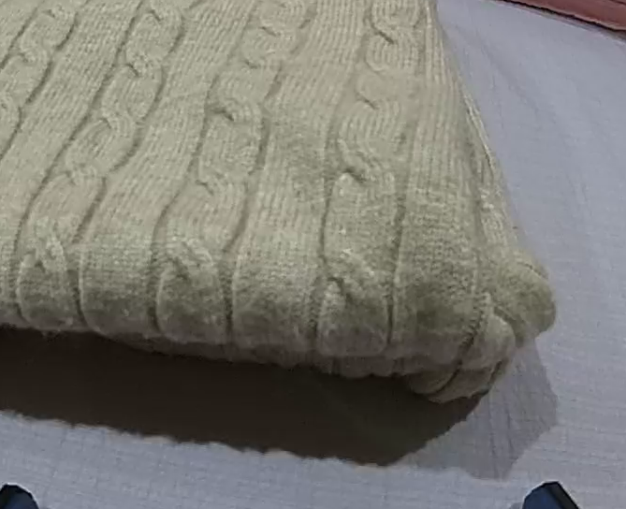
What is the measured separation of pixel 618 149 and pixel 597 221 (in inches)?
1.71

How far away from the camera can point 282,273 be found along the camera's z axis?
106 millimetres

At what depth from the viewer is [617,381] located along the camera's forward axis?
0.451ft

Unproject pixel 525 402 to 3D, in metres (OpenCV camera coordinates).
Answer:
(0.054, 0.036, 0.135)

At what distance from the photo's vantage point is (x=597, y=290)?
0.503 feet

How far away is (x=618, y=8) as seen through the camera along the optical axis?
0.255m

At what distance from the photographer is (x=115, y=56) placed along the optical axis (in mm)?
148

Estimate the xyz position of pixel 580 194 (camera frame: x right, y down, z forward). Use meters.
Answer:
(0.087, -0.022, 0.173)

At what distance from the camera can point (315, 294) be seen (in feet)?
0.348

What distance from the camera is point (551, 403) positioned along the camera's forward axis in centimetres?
13.5

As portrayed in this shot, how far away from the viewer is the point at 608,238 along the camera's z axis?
6.45 inches

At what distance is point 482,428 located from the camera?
5.21 inches

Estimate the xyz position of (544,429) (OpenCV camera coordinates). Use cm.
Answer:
(5.9, 4.2, 13.1)
